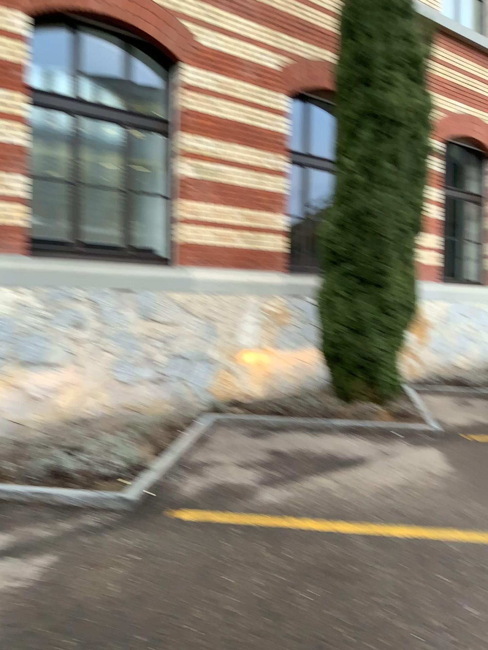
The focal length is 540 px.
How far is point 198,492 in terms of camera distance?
378cm

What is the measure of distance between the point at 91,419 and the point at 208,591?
269 cm

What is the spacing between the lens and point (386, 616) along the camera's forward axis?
2.31 meters

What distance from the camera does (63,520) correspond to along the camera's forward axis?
334 cm

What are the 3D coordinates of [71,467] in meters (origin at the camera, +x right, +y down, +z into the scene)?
(-1.22, 1.06, 3.84)

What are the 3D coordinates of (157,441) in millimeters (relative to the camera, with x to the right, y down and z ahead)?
(-724, 1052, 4570)

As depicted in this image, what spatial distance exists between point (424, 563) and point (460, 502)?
1106 millimetres

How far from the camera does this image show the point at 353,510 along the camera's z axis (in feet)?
11.4

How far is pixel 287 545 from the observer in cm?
300

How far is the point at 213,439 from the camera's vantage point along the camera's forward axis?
4797 millimetres

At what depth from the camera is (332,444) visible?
15.6ft

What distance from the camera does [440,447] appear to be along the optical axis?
482 centimetres

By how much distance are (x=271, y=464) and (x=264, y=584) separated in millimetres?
1772

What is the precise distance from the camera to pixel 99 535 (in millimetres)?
3158

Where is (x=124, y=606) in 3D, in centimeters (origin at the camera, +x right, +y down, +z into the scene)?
(-52, 127, 236)
